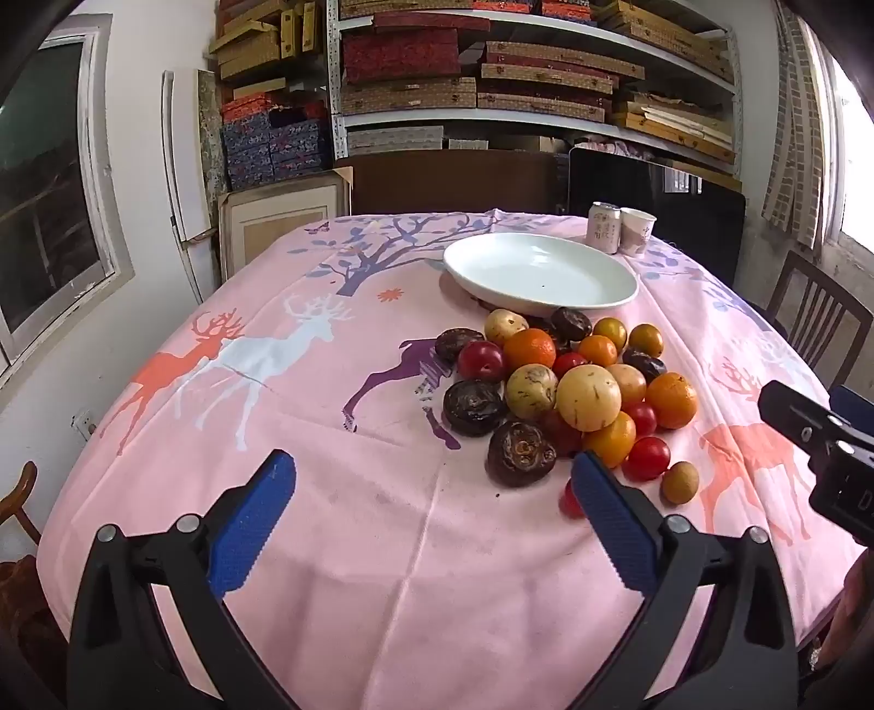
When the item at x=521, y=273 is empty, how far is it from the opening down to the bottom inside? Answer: Approx. 2.9 cm
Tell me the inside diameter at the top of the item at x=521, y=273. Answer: Approx. 24.7 cm
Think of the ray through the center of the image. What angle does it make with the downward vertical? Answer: Approx. 54 deg
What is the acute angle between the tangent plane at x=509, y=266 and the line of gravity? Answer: Approx. 87 deg
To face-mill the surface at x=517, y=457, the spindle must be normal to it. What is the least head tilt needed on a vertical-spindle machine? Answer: Approx. 19 deg
